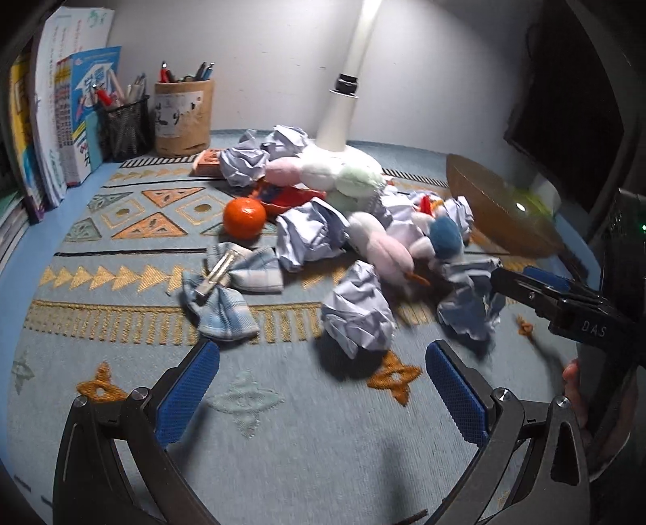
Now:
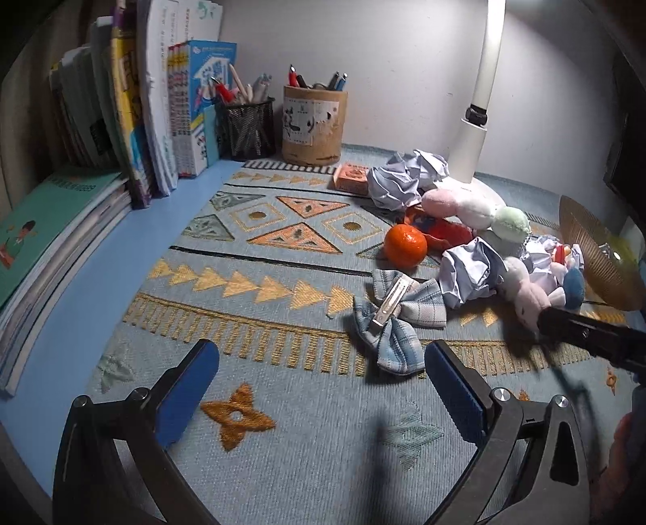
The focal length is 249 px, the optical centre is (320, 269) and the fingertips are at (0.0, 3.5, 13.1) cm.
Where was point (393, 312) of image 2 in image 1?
[219, 281]
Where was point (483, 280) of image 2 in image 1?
[319, 239]
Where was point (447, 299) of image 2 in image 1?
[282, 263]
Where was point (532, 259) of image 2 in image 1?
[391, 212]
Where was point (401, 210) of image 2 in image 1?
[251, 185]
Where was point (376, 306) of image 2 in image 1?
[206, 278]
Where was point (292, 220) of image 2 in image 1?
[150, 211]
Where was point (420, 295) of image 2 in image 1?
[253, 262]
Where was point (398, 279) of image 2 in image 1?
[227, 250]
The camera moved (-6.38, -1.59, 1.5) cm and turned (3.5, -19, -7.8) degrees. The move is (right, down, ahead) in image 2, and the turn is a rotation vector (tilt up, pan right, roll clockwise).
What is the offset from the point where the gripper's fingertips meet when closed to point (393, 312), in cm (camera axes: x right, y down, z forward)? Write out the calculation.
In image 1: (219, 281)
Lens distortion: too large to triangulate
Depth ≈ 16.1 cm
Right of the camera ≈ 4.9 cm
Down from the camera ≈ 2.9 cm
From the fingertips = (right, down, depth) − fingertips = (4.9, 2.9, 16.1) − (0.0, 3.5, 13.1) = (4.9, -0.6, 3.0) cm
Between the fingers? no
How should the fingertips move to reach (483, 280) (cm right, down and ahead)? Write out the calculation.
In image 1: (319, 239)
Lens distortion: too large to triangulate
Depth ≈ 16.3 cm
Right of the camera ≈ 12.7 cm
Down from the camera ≈ 0.9 cm
From the fingertips = (right, down, depth) − fingertips = (12.7, 0.9, 16.3) − (0.0, 3.5, 13.1) = (12.7, -2.6, 3.2) cm
Between the fingers? no
